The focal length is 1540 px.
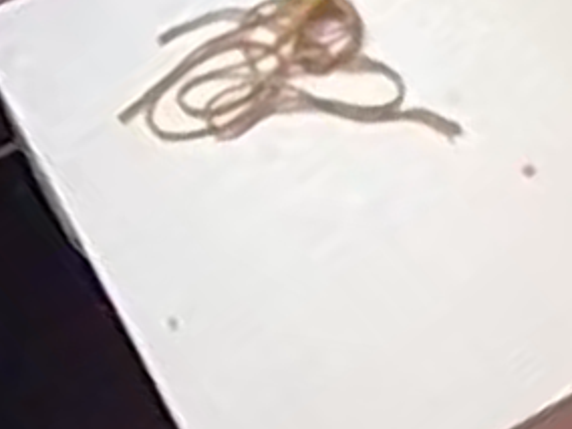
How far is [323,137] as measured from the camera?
0.601 m

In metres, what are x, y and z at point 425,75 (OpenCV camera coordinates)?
(0.055, -0.055, 0.609)

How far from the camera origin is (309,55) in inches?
24.41

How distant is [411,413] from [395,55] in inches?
6.21

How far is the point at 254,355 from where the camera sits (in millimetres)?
558

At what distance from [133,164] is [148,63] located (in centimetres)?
4.6

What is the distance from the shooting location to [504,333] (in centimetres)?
54.0

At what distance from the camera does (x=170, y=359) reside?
1.841 ft

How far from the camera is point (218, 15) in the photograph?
636 mm

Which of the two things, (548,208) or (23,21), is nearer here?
(548,208)

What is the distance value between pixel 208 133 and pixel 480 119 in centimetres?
10.7

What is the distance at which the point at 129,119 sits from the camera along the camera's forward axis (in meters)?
0.620

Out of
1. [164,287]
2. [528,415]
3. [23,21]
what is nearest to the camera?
[528,415]

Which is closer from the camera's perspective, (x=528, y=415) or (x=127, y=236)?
(x=528, y=415)

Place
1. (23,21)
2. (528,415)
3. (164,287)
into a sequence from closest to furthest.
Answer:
(528,415) → (164,287) → (23,21)

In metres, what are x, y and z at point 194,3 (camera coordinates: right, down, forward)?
(-0.037, -0.087, 0.638)

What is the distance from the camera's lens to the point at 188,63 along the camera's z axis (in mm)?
628

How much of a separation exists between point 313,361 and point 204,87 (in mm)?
130

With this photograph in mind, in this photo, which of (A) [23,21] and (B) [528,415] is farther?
(A) [23,21]

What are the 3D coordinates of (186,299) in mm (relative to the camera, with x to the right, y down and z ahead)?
(-36, 31, 574)

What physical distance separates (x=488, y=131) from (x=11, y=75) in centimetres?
19.3

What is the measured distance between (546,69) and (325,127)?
0.297 feet

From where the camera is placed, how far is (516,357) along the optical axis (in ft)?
1.748
